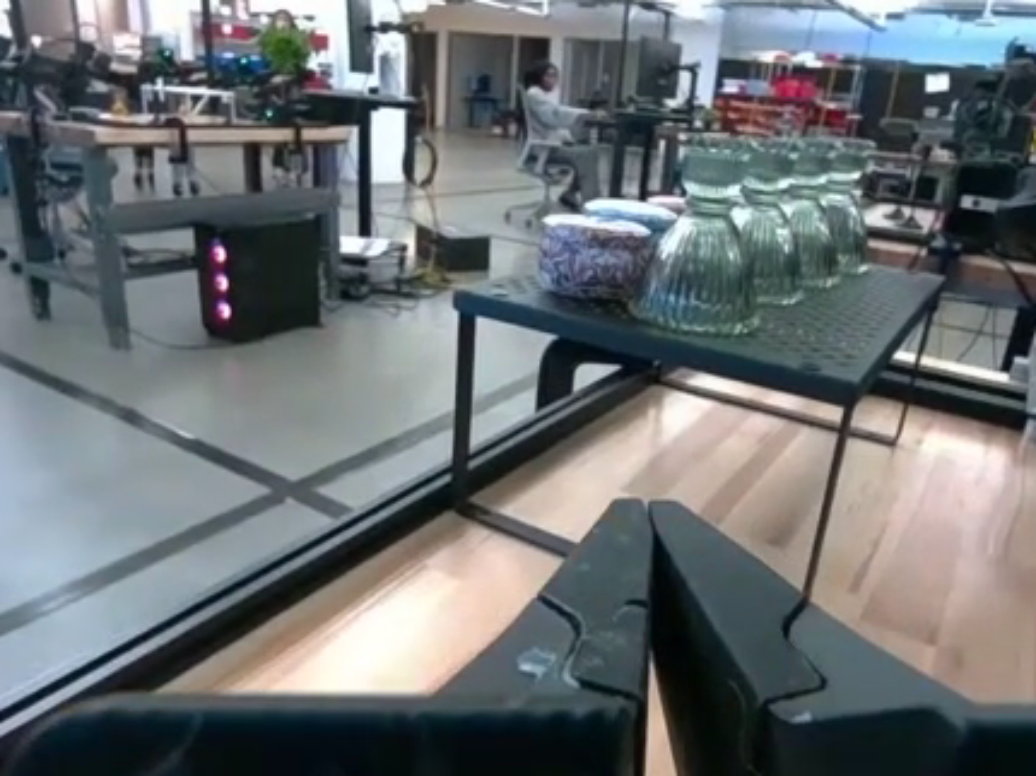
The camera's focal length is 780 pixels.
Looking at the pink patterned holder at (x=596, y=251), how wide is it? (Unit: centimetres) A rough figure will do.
4 centimetres
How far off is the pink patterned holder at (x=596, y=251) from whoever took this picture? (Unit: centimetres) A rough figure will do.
42 centimetres
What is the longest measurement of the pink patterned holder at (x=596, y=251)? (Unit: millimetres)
62 millimetres
